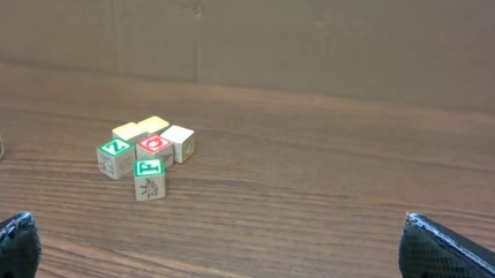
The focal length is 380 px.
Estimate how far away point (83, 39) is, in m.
0.670
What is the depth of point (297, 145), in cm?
48.2
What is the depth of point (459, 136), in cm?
50.7
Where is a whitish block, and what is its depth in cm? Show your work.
Pixel: (117, 151)
Edges: (116, 139), (116, 179)
Apparent span = 179 - 139 = 40 px
Physical span ≈ 4.4 cm
Depth = focal length × physical span / apparent span = 380 × 4.4 / 40 = 41.8 cm
